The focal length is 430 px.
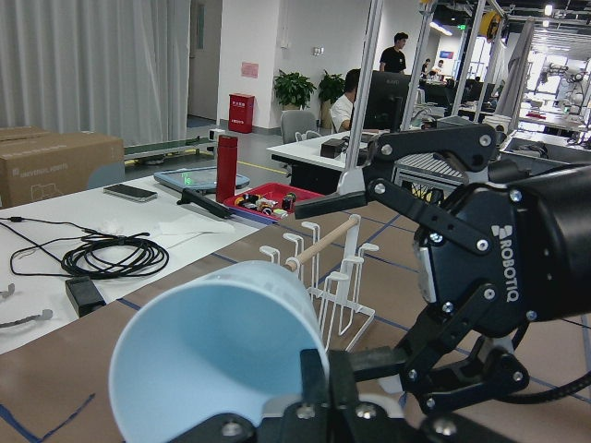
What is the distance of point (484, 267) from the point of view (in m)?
0.21

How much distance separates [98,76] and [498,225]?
13.792 feet

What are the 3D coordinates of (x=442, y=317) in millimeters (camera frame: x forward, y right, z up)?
(221, 75, -48)

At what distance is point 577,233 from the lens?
192 mm

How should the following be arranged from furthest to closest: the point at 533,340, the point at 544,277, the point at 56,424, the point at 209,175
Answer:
1. the point at 209,175
2. the point at 533,340
3. the point at 56,424
4. the point at 544,277

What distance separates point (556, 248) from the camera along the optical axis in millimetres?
194

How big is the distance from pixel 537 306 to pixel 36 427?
0.52 m

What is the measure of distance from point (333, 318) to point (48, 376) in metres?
0.42

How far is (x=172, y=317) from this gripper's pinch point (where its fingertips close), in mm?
70

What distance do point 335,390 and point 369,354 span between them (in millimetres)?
118

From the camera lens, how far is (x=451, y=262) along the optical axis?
0.21 metres

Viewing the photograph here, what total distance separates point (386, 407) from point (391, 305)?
2.345ft

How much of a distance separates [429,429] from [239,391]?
11.2cm

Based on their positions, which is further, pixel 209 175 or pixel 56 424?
pixel 209 175

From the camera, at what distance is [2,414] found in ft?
1.58

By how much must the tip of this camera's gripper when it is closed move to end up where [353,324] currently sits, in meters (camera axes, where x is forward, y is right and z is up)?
(0.580, 0.083, -0.117)

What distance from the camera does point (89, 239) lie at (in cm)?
106.3

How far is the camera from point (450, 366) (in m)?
0.24

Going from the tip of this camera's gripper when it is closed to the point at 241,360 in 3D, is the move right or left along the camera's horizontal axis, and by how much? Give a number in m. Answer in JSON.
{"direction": "left", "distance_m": 0.040}

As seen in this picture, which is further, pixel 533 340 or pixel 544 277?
pixel 533 340

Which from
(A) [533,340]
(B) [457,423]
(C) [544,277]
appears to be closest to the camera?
(B) [457,423]

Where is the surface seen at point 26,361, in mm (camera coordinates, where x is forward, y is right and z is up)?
(563, -358, -182)

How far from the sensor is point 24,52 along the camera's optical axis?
3.19 metres

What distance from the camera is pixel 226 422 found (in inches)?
4.16

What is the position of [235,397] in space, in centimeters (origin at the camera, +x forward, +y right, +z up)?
(19.3, -2.8, -7.8)

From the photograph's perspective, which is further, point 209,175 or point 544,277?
point 209,175

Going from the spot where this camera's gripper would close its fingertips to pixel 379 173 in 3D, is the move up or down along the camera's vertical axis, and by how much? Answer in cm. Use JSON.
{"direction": "up", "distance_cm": 8.2}
